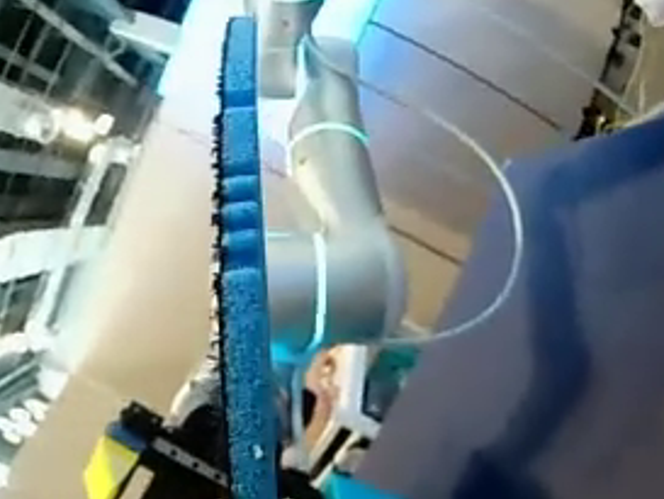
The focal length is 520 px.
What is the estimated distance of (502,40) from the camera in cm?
212.7

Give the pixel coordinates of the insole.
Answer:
(242, 322)

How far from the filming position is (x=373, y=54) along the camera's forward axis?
2.145 metres

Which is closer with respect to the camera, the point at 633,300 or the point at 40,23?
the point at 633,300

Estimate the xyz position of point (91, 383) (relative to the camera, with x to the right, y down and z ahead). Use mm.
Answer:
(-1358, 746, 2617)

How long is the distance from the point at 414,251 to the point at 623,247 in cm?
182.5

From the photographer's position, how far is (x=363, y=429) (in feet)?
5.099

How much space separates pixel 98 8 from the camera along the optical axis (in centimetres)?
575.0

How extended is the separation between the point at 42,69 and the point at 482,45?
5758 mm

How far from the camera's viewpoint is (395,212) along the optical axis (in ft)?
7.608

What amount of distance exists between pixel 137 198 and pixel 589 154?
2.119m

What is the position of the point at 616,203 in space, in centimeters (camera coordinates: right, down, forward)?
(37.7, -6.9, 60.5)

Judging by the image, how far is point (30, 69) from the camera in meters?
5.437

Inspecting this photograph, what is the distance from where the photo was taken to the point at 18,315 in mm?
6325

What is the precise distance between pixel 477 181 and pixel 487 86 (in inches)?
17.18

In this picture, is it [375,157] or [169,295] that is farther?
[169,295]

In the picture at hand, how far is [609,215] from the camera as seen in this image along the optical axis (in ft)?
2.009

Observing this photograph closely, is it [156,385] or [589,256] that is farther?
[156,385]
